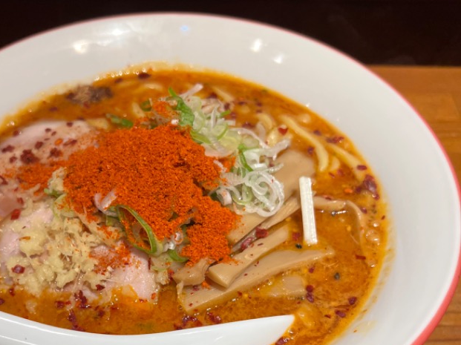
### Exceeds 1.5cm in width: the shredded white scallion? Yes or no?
yes

